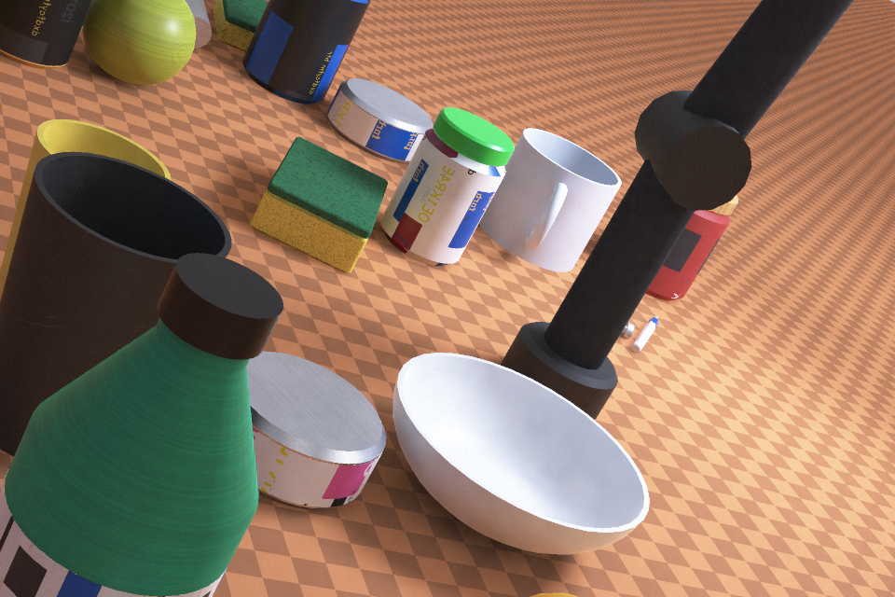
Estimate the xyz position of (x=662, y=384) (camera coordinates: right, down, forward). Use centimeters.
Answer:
(15.3, 6.1, 101.2)

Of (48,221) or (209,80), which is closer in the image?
(48,221)

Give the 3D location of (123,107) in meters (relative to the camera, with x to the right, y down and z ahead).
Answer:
(-0.223, -0.132, 0.983)

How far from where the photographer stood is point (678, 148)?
2.631ft

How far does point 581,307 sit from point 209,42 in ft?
1.62

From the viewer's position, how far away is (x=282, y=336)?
2.629ft

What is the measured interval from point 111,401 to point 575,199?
744 mm

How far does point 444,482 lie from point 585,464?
0.13 m

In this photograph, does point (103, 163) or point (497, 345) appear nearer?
point (103, 163)

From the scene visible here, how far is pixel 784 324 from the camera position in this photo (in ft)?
4.21

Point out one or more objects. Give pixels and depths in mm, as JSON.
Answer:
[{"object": "can", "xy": [378, 119], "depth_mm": 1131}, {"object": "pencil", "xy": [644, 335], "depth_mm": 1061}]

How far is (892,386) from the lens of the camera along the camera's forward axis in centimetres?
127.3

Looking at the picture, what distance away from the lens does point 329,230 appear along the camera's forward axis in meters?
0.91

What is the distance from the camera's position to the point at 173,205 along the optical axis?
0.62 metres

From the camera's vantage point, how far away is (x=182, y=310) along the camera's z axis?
36.1cm

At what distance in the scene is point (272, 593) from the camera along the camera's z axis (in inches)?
23.46

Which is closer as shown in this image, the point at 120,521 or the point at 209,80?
the point at 120,521

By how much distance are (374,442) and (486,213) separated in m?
0.47
